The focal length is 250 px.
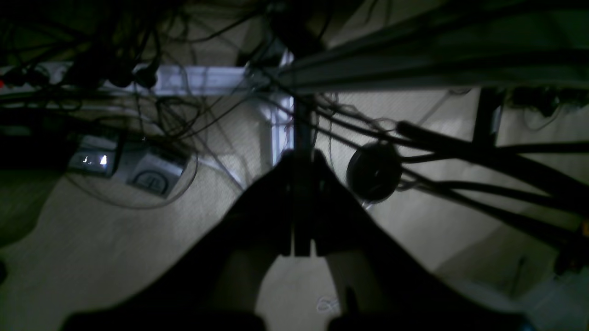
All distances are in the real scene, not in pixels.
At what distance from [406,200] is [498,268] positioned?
2.736 feet

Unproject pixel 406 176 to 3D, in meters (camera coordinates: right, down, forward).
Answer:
(0.422, 0.032, 0.989)

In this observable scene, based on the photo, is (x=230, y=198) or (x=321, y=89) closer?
(x=321, y=89)

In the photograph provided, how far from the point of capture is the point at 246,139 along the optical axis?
65.2cm

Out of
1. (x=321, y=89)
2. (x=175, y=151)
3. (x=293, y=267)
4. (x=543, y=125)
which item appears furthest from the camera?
(x=543, y=125)

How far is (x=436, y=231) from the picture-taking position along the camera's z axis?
1125mm

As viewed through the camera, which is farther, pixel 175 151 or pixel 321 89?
pixel 175 151

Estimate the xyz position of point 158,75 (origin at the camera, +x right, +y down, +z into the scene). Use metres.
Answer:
(-0.275, -0.182, 0.487)

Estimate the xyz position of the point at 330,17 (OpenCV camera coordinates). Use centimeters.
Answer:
(8.3, -40.8, 67.5)

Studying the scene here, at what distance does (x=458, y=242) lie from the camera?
1.193 meters

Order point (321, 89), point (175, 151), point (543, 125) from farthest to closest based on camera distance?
point (543, 125), point (175, 151), point (321, 89)

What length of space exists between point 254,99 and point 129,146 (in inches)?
11.40

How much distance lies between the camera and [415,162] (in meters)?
0.983

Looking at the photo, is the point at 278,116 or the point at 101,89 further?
the point at 278,116

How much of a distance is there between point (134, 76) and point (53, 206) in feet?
1.107

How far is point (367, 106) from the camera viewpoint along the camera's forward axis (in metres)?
0.860

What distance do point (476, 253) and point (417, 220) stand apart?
485 mm

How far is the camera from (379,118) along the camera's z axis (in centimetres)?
88.9

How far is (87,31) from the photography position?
0.461m

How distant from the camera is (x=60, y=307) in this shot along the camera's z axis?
0.569 meters

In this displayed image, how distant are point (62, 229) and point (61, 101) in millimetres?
278

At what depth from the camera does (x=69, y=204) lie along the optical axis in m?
0.530

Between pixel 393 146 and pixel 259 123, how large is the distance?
508 millimetres
